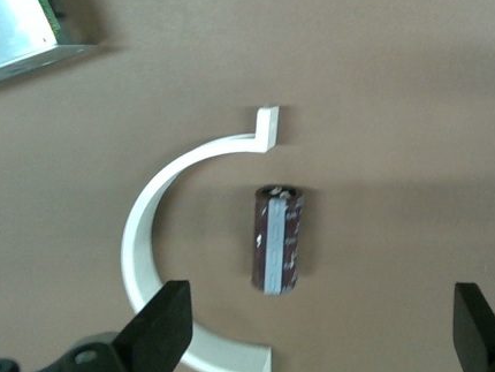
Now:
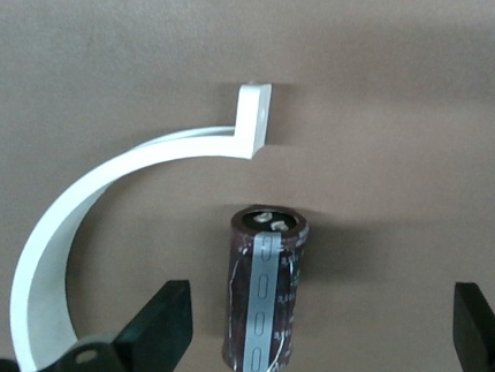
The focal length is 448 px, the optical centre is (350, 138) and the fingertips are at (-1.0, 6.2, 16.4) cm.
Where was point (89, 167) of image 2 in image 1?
[166, 163]
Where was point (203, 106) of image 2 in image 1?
[237, 121]
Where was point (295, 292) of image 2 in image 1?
[297, 236]
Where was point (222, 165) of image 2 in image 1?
[249, 157]
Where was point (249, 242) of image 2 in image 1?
[266, 205]
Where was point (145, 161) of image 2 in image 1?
[199, 158]
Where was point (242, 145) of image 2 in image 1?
[260, 145]
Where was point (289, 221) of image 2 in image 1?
[292, 192]
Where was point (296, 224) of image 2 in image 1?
[296, 193]
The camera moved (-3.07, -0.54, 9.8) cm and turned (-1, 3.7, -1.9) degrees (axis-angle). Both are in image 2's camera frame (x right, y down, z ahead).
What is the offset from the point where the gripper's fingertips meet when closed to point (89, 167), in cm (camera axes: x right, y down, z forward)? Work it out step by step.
Match in image 1: (166, 163)
Lens distortion: small
Without the rotation = (166, 163) rotated by (1, -3.7, 1.9) degrees = (131, 149)
Parallax in x = 131 − 89 = 42 px
Pixels from centre = 131 − 350 = -219 px
Depth = (focal length × move right − pixels from centre × move ahead) / parallax = (448 × (-3.07) − (-219) × 9.8) / 42 = (-1375.36 − (-2146.2)) / 42 = 770.84 / 42 = 18.4 cm
Right of the camera = (x − centre x) × depth / focal length = (89 − 350) × 18.4 / 448 = -10.7 cm
Down from the camera = (y − centre y) × depth / focal length = (167 − 138) × 18.4 / 448 = 1.2 cm
Offset = (right, down, depth) − fingertips = (-10.7, 1.2, 18.4) − (-1.0, 6.2, 16.4) = (-9.7, -5.0, 2.0) cm
If I closed now, would that point be between the fingertips? no
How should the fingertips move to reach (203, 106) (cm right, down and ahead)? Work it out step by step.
Match in image 1: (237, 121)
Lens distortion: small
Without the rotation = (237, 121) rotated by (1, -3.7, 1.9) degrees = (206, 108)
Parallax in x = 206 − 203 = 3 px, too small to triangulate
Estimated depth ≈ 17.7 cm
Right of the camera = (x − centre x) × depth / focal length = (203 − 350) × 17.7 / 448 = -5.8 cm
Down from the camera = (y − centre y) × depth / focal length = (106 − 138) × 17.7 / 448 = -1.3 cm
Offset = (right, down, depth) − fingertips = (-5.8, -1.3, 17.7) − (-1.0, 6.2, 16.4) = (-4.8, -7.5, 1.3) cm
If I closed now, would that point be between the fingertips? no
